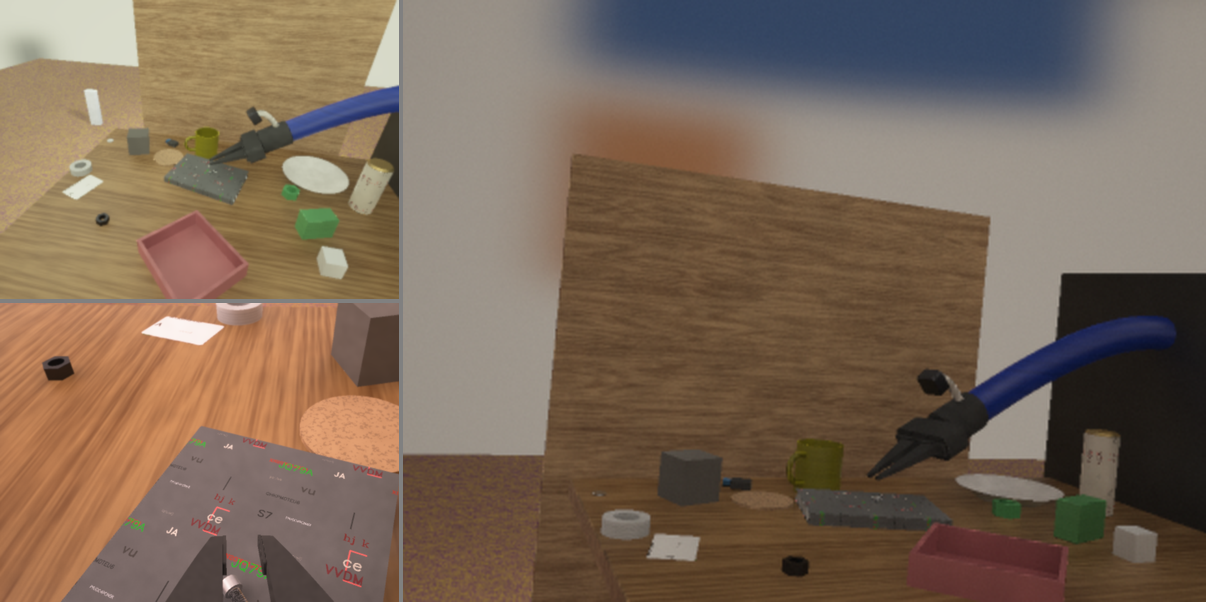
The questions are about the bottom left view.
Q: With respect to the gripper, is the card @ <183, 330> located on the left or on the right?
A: I'd say left.
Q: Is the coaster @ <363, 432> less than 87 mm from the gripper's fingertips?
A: no
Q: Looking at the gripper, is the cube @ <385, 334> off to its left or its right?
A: I'd say right.
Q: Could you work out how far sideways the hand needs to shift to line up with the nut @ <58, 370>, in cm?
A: 16.9 cm to the left.
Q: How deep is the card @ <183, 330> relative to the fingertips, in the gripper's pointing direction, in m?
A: Looks like 0.319 m.
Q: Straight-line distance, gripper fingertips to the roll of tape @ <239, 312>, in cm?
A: The gap is 34.1 cm.
